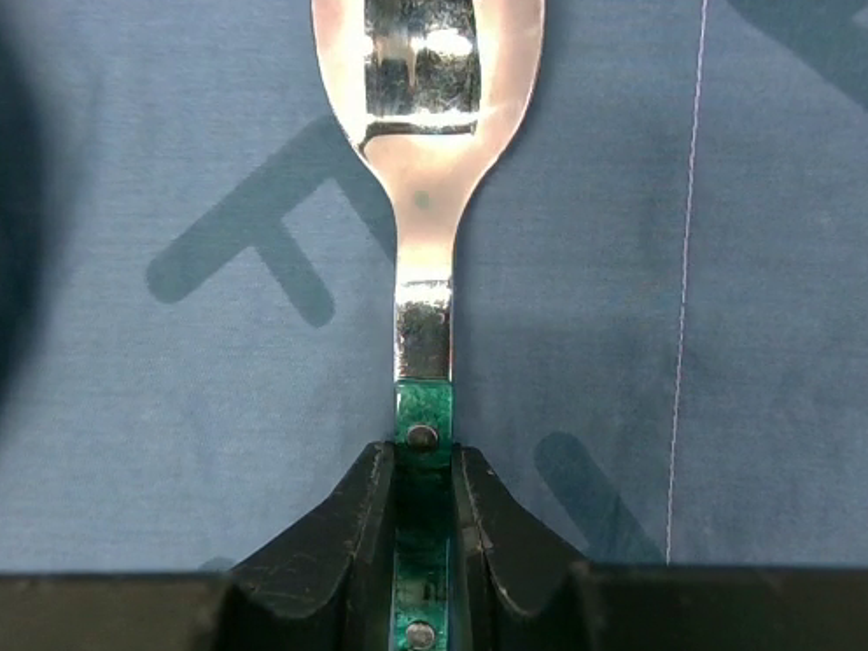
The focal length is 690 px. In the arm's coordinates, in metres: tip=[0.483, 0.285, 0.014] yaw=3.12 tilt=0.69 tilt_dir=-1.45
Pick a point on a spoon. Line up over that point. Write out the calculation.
Spoon: pixel (426, 28)
Going straight down, the gripper lands at: (422, 459)
Offset right in the picture ≈ 0.003 m
Offset up in the picture ≈ 0.085 m
Picture right, in the arm's axes = (cos(yaw), sin(yaw)) = (cos(3.12), sin(3.12)) = (-1.000, 0.022)
Picture up, in the arm's axes = (-sin(yaw), cos(yaw)) = (-0.022, -1.000)
Move = offset right · picture right + offset up · picture up = 0.003 · (-1.000, 0.022) + 0.085 · (-0.022, -1.000) = (-0.005, -0.085) m
Target = tip + move = (0.483, 0.285) + (-0.005, -0.085) = (0.478, 0.200) m
Length of the move = √((-0.005)² + (-0.085)²) = 0.085 m
Lined up before moving (within 0.02 m)? 0.085 ≥ 0.02, so no
